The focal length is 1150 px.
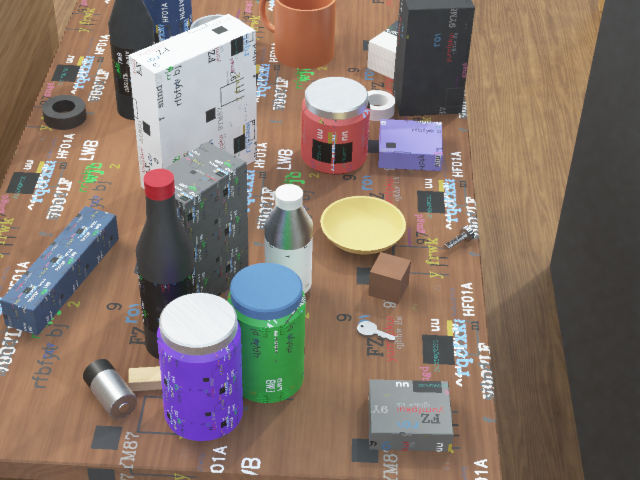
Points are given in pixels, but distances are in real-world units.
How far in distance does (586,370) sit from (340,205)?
858mm

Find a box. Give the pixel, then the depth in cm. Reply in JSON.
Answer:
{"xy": [432, 56], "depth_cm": 158.1}

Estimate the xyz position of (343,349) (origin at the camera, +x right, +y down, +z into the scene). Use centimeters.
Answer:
(2.6, 12.2, 128.9)

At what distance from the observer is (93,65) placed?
1723 millimetres

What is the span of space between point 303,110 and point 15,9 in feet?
2.214

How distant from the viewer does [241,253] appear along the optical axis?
134.8 cm

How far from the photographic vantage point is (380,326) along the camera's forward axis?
131.8 cm

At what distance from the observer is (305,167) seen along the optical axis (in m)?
1.544

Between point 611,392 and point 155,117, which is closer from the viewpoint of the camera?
point 155,117

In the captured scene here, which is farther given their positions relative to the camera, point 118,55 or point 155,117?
point 118,55

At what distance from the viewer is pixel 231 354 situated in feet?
3.671

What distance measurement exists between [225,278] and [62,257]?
0.622 ft

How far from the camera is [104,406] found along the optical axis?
3.915 ft

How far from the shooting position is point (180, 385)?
1128mm

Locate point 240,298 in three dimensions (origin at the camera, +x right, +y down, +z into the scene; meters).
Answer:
(-0.079, 0.058, 1.147)

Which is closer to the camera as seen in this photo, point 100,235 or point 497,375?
point 100,235

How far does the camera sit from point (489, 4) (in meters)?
3.413

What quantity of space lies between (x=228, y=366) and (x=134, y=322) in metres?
0.226

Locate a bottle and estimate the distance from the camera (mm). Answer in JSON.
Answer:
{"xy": [290, 234], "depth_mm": 1269}
